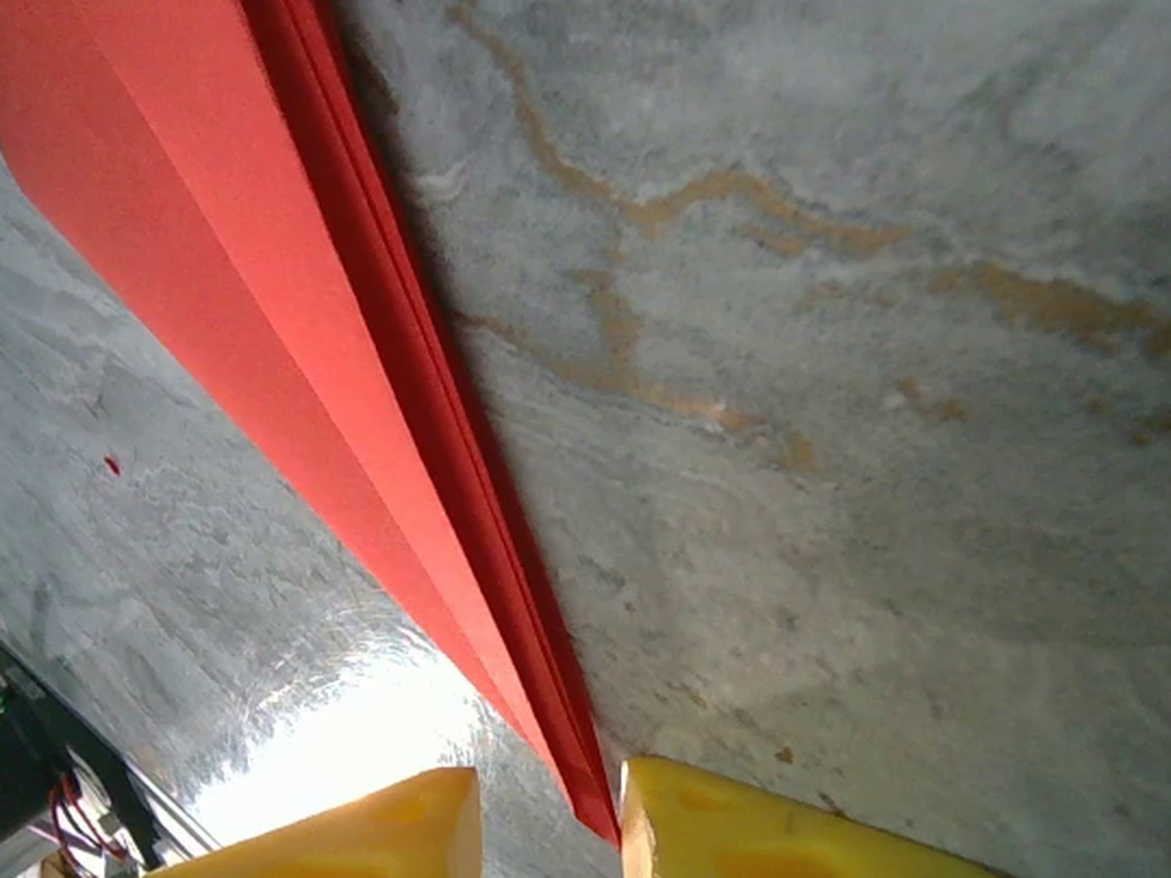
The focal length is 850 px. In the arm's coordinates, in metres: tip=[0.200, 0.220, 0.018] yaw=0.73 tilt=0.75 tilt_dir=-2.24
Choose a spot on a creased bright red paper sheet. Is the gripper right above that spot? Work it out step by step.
Creased bright red paper sheet: pixel (166, 101)
Where the gripper would land: (576, 780)
Error right in the image ≈ -0.058 m
Error up in the image ≈ 0.068 m
Image right, in the arm's axes = (cos(yaw), sin(yaw)) = (cos(0.73), sin(0.73)) = (0.745, 0.667)
Image up, in the arm's axes = (-sin(yaw), cos(yaw)) = (-0.667, 0.745)
Move = error right · image right + error up · image up = -0.058 · (0.745, 0.667) + 0.068 · (-0.667, 0.745) = (-0.089, 0.012) m
New position = tip + move = (0.200, 0.220) + (-0.089, 0.012) = (0.111, 0.232) m
Length of the move = √((-0.089)² + 0.012²) = 0.090 m
Lined up (within 0.02 m)? 0.090 ≥ 0.02, so no
